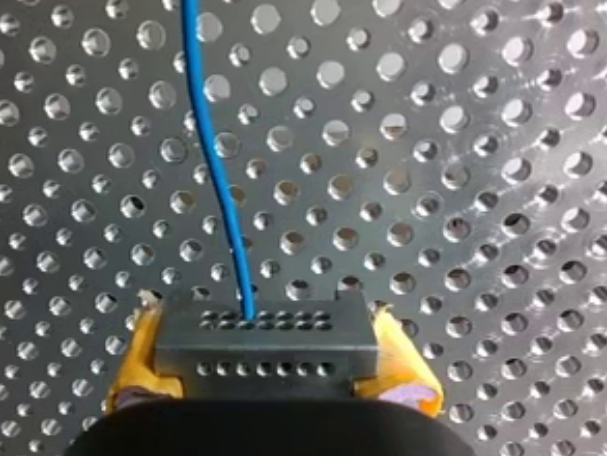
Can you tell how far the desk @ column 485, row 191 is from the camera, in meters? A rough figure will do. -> 0.23 m
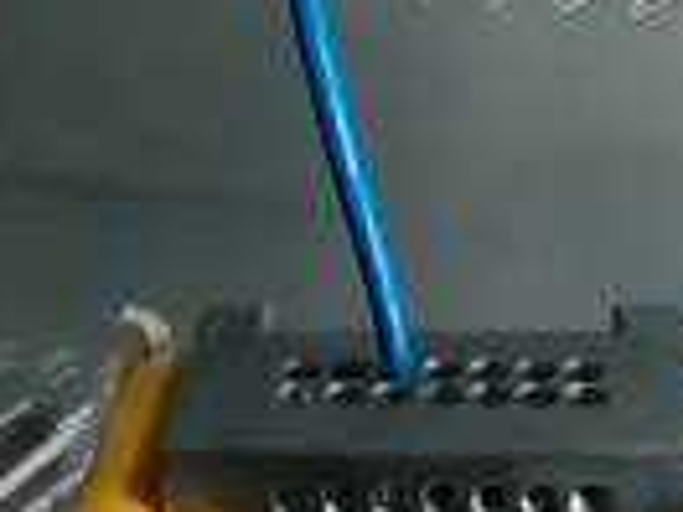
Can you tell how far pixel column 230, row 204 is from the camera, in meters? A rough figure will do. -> 0.47 m
